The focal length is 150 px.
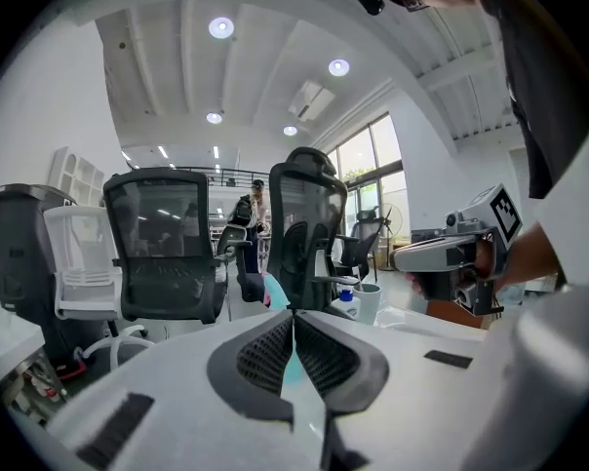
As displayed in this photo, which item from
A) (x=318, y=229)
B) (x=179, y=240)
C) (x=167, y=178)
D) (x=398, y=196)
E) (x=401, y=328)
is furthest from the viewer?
(x=398, y=196)

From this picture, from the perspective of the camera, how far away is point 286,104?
14.028 ft

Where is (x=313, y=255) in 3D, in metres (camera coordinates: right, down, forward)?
(0.089, 0.096, 0.678)

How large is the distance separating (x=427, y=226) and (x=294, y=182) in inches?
141.49

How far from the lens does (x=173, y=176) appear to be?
396 millimetres

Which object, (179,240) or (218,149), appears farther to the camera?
(218,149)

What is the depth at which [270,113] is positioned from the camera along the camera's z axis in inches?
181.48

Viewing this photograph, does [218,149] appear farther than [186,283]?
Yes

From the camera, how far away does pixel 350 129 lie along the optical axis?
4.307 metres

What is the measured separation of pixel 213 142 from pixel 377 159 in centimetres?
584.3

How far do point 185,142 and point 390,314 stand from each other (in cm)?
682.8

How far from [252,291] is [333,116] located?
603.4 cm

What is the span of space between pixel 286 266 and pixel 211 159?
619.7 cm

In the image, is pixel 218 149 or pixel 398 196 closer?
pixel 398 196

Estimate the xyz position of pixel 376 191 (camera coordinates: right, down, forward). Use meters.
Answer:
(2.588, -1.392, 4.199)

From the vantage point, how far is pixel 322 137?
16.782 feet

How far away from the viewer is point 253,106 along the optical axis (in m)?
4.263

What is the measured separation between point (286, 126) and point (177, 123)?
13.637ft

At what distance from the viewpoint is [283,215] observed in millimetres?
604

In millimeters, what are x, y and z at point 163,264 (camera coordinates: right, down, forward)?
(-557, 122, 495)

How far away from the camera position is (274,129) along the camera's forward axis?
5.292m

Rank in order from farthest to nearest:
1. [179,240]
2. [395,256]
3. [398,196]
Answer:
1. [398,196]
2. [179,240]
3. [395,256]

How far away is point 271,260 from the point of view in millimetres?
648
